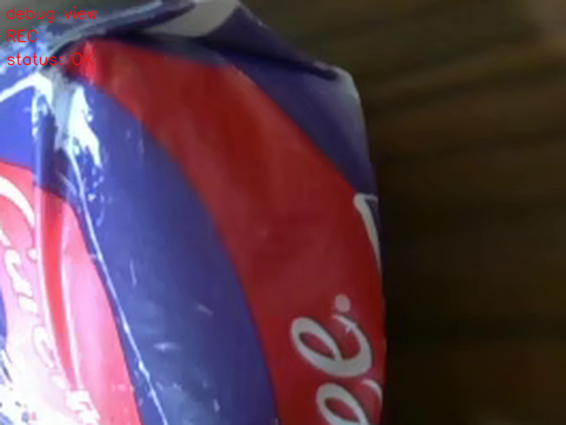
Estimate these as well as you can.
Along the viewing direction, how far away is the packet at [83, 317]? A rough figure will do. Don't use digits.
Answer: seven centimetres
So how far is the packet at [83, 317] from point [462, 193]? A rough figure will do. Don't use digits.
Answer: five centimetres
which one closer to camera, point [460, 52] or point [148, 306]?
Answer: point [148, 306]
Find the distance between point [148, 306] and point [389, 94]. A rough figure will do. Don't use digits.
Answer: five centimetres
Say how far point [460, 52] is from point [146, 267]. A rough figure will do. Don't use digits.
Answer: five centimetres
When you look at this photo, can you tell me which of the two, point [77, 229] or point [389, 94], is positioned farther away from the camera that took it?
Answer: point [389, 94]
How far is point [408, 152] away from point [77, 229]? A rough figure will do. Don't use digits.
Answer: five centimetres
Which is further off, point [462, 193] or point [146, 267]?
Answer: point [462, 193]
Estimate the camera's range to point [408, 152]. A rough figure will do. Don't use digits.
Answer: ten centimetres
